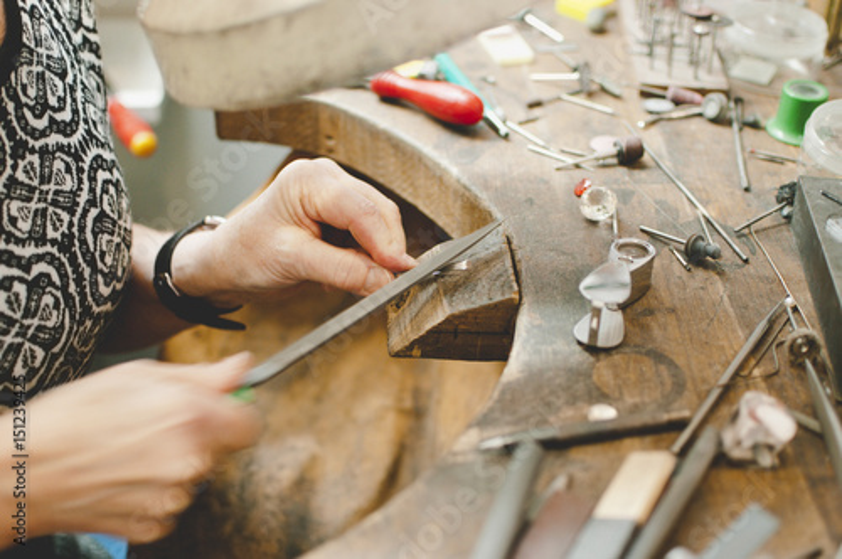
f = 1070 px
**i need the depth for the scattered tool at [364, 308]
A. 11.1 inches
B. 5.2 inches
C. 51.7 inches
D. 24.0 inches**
D.

